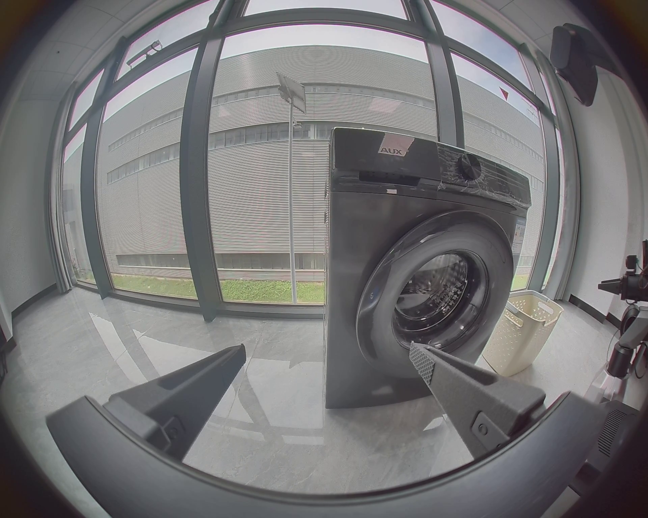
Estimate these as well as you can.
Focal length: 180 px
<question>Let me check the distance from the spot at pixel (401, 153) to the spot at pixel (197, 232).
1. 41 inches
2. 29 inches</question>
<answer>1</answer>
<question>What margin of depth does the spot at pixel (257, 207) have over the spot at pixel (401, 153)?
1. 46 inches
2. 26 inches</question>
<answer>2</answer>
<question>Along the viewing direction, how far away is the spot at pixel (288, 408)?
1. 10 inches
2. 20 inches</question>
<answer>2</answer>
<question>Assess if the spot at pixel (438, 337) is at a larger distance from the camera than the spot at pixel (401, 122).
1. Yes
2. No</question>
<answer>2</answer>
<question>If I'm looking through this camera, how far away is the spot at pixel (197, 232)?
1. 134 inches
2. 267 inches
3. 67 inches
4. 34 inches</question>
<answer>4</answer>
